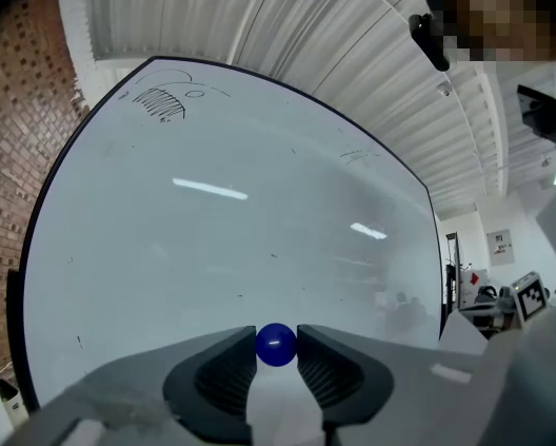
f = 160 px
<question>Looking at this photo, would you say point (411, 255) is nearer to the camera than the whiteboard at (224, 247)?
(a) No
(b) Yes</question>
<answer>a</answer>
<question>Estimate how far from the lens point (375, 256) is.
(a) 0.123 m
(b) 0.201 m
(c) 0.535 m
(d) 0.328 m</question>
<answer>d</answer>
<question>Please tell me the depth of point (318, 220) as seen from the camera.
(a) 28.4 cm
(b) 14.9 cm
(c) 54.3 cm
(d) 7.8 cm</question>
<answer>a</answer>
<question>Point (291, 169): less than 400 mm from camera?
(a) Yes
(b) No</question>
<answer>a</answer>
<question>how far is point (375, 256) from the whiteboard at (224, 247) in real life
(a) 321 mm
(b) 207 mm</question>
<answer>a</answer>
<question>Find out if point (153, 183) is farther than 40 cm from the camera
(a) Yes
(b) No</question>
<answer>b</answer>
